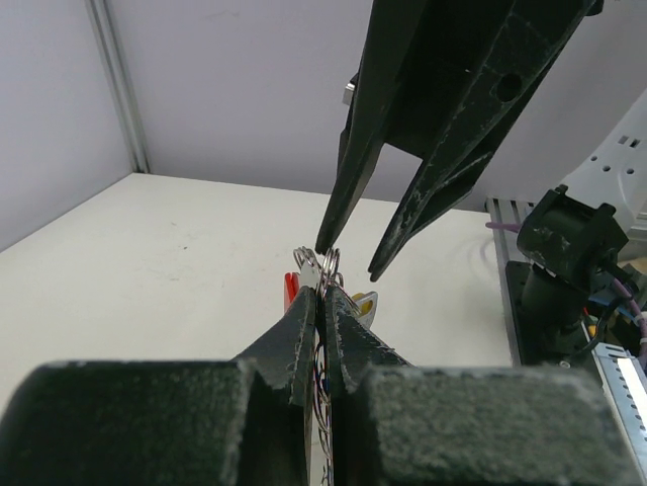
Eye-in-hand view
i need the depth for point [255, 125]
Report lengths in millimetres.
754 mm.
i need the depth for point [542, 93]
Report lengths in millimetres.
608 mm.
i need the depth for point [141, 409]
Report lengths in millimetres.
32 mm.
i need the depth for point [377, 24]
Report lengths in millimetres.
136 mm.
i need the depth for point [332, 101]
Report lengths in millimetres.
693 mm.
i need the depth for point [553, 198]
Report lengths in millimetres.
385 mm.
